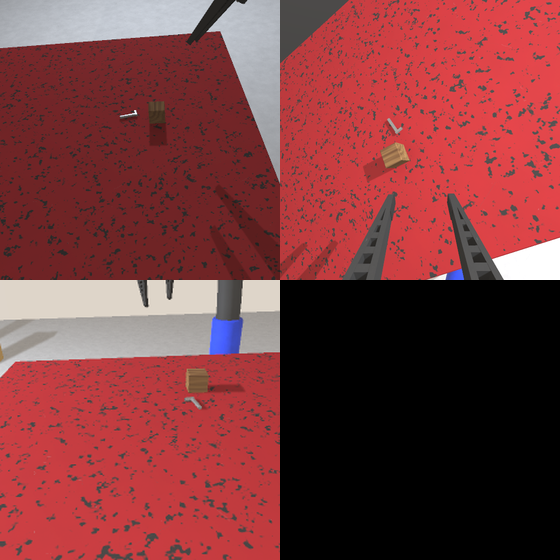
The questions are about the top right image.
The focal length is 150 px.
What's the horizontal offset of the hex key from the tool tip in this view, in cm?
4.8 cm to the left
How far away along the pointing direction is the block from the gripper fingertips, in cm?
12.1 cm
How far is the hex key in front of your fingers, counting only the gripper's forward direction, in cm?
17.6 cm
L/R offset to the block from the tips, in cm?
4.0 cm to the left
